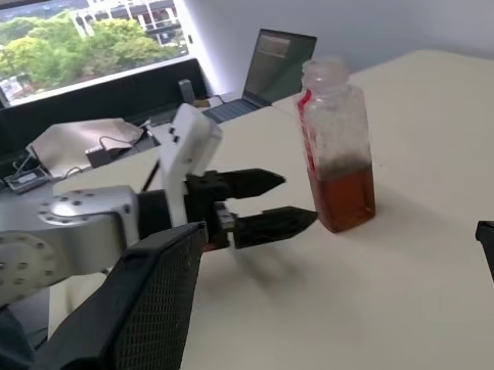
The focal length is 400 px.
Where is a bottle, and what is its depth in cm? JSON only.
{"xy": [330, 104], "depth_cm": 32.7}
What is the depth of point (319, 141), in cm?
33.4
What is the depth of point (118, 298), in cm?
6.4
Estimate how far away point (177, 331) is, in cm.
8.0
